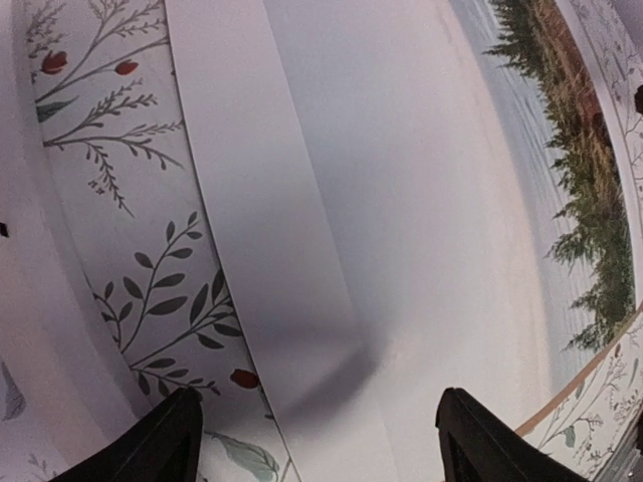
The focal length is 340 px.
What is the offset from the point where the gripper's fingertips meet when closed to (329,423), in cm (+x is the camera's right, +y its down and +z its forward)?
(0.4, 1.7, 1.9)

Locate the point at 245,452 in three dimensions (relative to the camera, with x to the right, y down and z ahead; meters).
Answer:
(-0.026, 0.077, 0.103)

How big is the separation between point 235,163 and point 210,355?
0.206ft

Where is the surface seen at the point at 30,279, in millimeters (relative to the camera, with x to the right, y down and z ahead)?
(-95, 14, 85)

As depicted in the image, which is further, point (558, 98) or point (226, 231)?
point (558, 98)

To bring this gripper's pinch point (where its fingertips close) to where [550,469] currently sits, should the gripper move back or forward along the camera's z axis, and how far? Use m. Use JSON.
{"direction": "back", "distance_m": 0.046}

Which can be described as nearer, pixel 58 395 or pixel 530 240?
pixel 58 395

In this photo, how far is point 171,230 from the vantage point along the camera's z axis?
0.100 metres

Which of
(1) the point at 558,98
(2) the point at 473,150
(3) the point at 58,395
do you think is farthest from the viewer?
(1) the point at 558,98

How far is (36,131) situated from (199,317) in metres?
0.088

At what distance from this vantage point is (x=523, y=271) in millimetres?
142

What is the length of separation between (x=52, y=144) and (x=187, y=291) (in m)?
0.070

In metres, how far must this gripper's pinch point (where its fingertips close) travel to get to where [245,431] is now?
0.032

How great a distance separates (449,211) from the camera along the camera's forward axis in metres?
0.129

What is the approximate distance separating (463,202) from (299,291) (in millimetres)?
76

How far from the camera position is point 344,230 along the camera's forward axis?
116 millimetres

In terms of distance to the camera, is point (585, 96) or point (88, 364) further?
point (585, 96)

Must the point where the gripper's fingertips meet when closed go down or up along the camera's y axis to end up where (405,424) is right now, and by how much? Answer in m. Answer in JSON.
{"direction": "down", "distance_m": 0.024}

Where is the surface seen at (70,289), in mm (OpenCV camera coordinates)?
(-80, 17, 90)

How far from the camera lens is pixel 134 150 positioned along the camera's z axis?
3.84 inches

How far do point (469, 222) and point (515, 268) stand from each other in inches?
1.42

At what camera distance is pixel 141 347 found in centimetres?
9.6

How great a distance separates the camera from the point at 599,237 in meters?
0.166

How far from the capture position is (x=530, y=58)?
15.4 centimetres

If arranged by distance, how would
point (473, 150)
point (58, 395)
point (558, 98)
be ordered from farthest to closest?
point (558, 98) > point (473, 150) > point (58, 395)

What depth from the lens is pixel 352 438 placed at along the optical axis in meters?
0.115

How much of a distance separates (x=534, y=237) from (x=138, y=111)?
0.177 m
